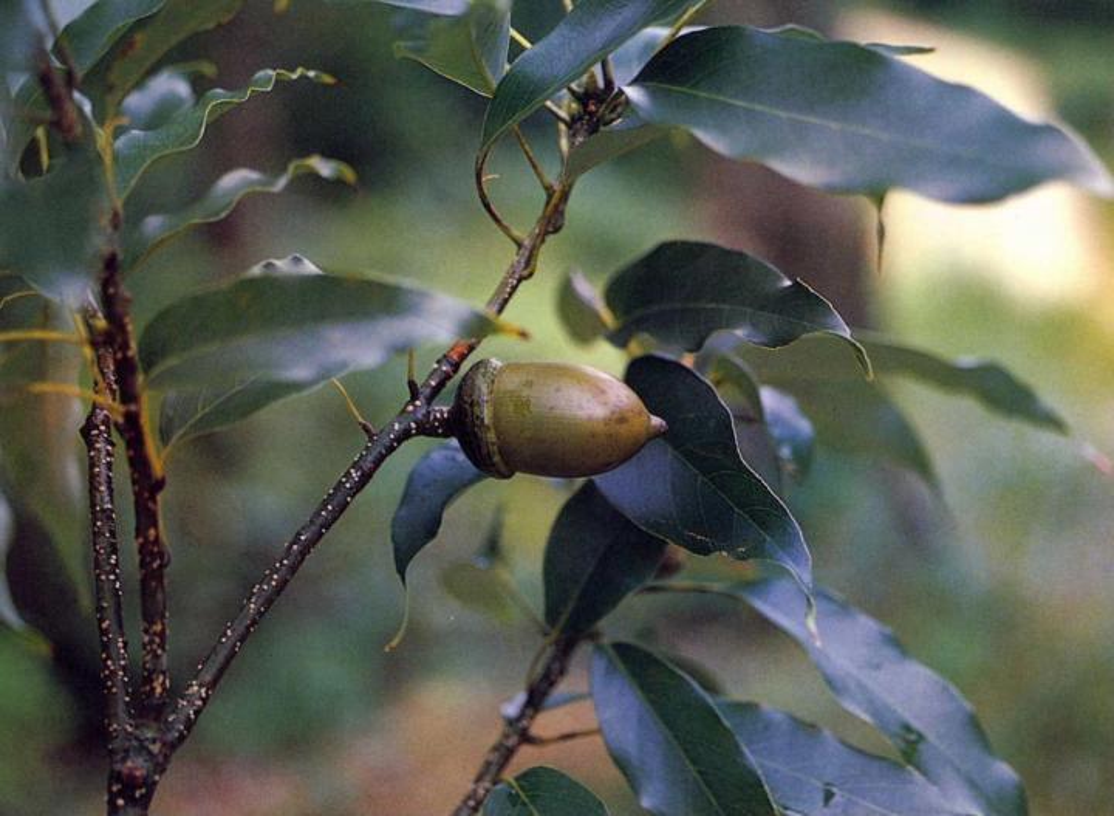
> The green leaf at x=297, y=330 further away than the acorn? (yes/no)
No
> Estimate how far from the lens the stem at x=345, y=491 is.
260 mm
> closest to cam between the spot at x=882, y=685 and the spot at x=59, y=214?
The spot at x=59, y=214
